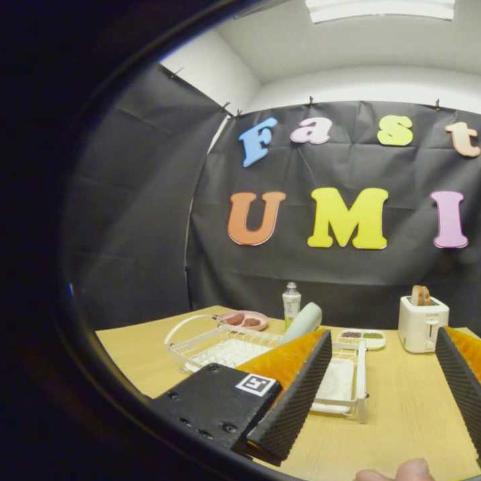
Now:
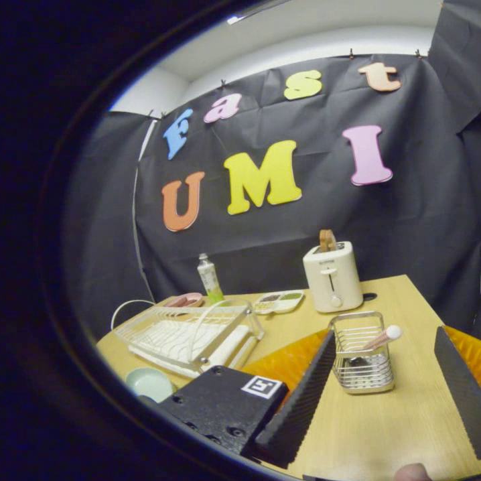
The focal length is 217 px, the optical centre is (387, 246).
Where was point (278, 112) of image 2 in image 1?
[370, 154]
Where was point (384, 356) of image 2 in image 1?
out of view
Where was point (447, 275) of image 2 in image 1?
out of view
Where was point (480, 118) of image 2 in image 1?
out of view
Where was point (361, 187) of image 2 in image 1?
[441, 249]
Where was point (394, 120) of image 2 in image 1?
[474, 188]
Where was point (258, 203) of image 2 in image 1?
[341, 243]
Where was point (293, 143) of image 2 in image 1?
[385, 193]
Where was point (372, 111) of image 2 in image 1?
[455, 175]
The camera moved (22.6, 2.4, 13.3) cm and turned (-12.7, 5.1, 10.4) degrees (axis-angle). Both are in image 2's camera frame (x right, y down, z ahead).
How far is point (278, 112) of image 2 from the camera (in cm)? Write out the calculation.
Same point in image 1: (370, 154)
Lens distortion: too large to triangulate
Estimated depth ≈ 68.8 cm
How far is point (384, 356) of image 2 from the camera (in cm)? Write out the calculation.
Same point in image 1: out of view, so can't triangulate
Estimated depth ≈ 22.9 cm
